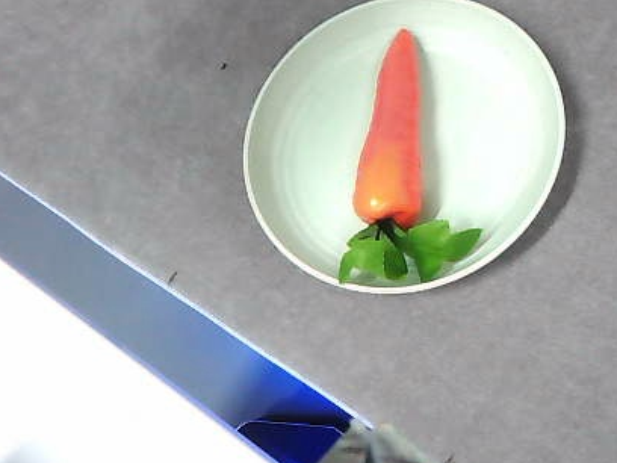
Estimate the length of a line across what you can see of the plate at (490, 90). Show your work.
Physical size ≈ 19.7 cm
Opposite edges: (244, 143), (563, 143)
Size in pixels = 563 - 244 = 319 px
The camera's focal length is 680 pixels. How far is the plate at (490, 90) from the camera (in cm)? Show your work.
Depth = focal length * physical size / size in pixels = 680 * 19.7 / 319 = 42.0 cm
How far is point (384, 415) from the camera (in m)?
0.40
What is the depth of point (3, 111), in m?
0.52
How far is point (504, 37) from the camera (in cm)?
41.9
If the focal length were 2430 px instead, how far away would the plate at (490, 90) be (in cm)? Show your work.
Depth = focal length * physical size / size in pixels = 2430 * 19.7 / 319 = 150.1 cm
